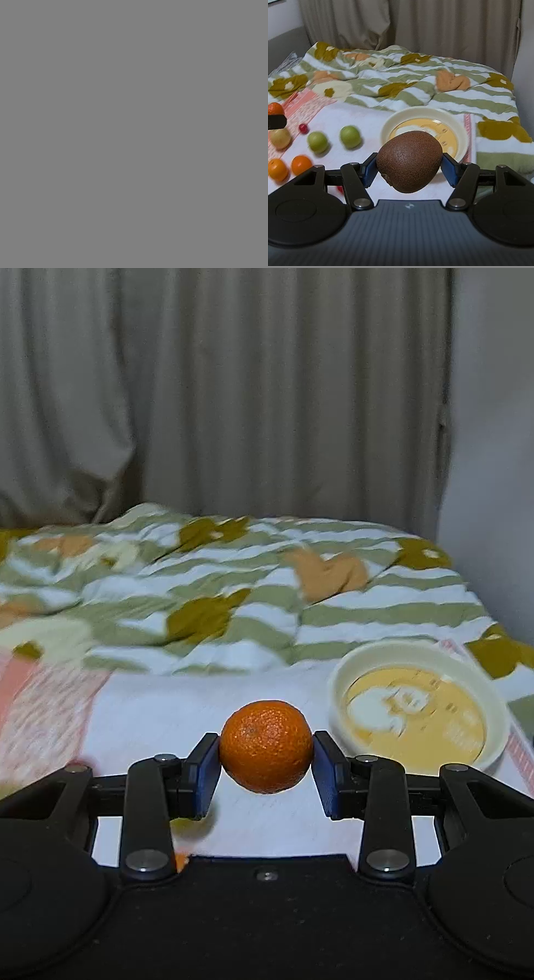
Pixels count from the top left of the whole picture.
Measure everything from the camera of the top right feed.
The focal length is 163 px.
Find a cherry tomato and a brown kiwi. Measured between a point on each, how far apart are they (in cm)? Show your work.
Cherry tomato: pixel (303, 128), depth ≈ 39.5 cm
Brown kiwi: pixel (409, 161), depth ≈ 11.4 cm
Offset in the image plane ≈ 30.3 cm
Depth offset = 39.5 - 11.4 = 28.1 cm
Total distance = sqrt(offset in the image plane^2 + depth offset^2) = sqrt(30.3^2 + 28.1^2) = 41.3 cm
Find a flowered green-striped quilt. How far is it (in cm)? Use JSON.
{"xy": [406, 81], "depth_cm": 94.7}
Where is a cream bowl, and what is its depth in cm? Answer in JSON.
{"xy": [461, 133], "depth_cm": 36.7}
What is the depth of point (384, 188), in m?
0.294
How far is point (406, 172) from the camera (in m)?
0.112
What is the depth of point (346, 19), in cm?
123.9
